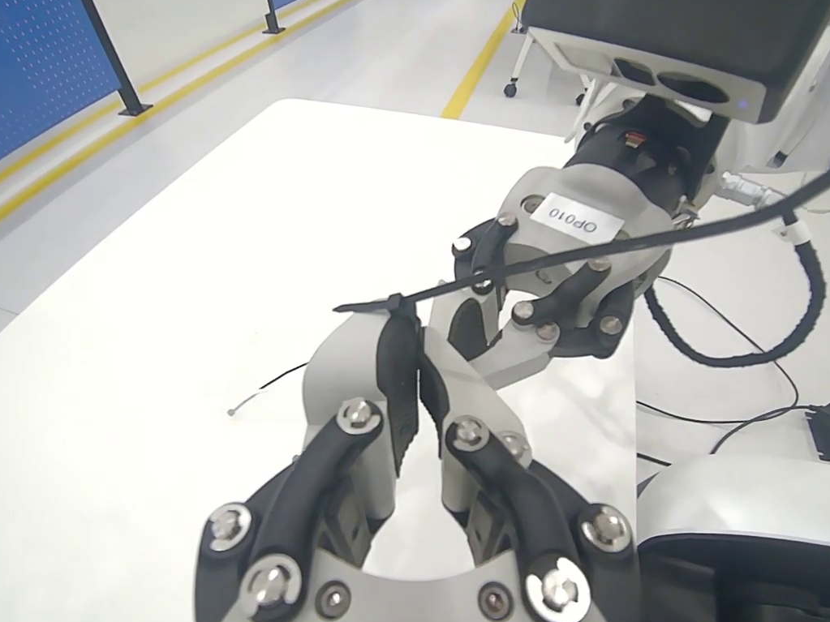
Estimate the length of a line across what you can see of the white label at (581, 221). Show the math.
Actual size ≈ 3.3 cm
Edge pixels: (540, 204), (614, 235)
Size in the image = √((614 - 540)² + (235 - 204)²) = 80 px
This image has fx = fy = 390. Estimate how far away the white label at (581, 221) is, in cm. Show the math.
Depth = focal length × actual size / size in the image = 390 × 3.3 / 80 = 16.1 cm
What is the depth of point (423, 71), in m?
2.323
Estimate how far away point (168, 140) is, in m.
1.896
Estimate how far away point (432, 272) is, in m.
0.412
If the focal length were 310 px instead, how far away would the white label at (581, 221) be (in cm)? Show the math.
Depth = focal length × actual size / size in the image = 310 × 3.3 / 80 = 12.8 cm
